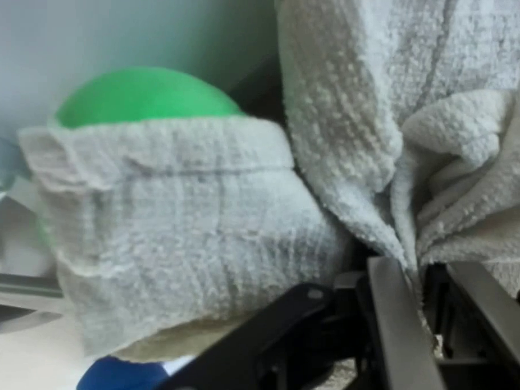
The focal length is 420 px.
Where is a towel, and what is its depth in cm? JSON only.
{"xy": [190, 229], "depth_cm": 11.1}
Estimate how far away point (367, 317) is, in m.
0.103
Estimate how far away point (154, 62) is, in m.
0.137
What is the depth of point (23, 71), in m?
0.131
